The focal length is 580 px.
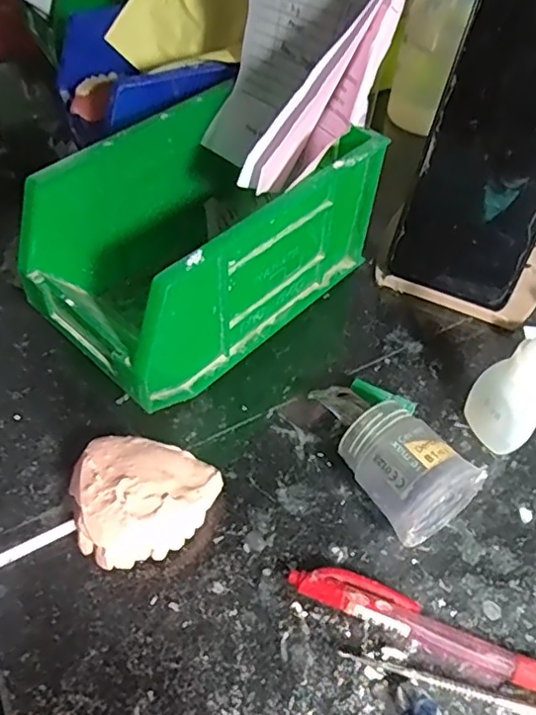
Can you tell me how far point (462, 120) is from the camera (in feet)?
0.991

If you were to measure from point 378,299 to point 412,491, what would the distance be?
0.147 m

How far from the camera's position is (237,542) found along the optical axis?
258 millimetres

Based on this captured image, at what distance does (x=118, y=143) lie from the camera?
288 mm

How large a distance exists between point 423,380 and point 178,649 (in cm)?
18.0

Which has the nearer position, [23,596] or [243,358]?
[23,596]

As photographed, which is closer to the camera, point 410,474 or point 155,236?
point 410,474

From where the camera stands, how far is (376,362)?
32.3 cm

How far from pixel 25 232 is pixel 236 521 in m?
0.168

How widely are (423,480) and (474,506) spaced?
0.055m

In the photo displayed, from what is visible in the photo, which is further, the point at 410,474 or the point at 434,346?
the point at 434,346

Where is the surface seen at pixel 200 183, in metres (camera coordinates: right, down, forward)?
(-0.040, -0.102, 0.340)

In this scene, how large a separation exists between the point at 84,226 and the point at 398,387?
0.605ft

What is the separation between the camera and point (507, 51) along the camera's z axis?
28.4 centimetres

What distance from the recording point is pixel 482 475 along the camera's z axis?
23.8 centimetres

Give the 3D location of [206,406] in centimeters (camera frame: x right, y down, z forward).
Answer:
(-3.2, 2.5, 29.8)

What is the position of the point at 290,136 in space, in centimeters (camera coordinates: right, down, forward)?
(1.0, -9.9, 25.9)

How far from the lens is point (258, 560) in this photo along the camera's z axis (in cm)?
25.5

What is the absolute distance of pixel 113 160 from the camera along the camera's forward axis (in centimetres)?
28.9

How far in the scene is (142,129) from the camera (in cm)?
29.5

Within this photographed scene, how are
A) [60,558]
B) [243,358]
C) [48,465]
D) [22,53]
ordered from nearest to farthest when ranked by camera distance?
[60,558] → [48,465] → [243,358] → [22,53]

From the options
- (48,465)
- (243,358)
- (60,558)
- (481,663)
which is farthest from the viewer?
(243,358)

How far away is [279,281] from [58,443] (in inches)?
5.48
